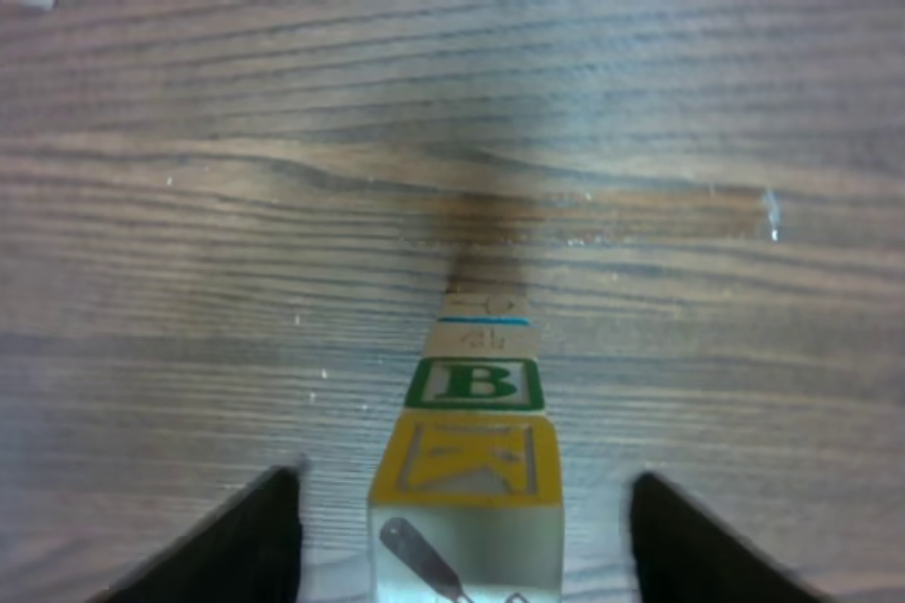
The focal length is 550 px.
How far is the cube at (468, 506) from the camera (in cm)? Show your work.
Actual size ~ 2.9 cm
Edges: (369, 506), (560, 506)
Size in the image = 560 - 369 = 191 px
Distance from the camera = focal length * actual size / size in the image = 550 * 2.9 / 191 = 8.4 cm
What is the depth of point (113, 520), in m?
0.225
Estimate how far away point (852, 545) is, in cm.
21.9
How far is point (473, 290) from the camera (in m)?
0.197
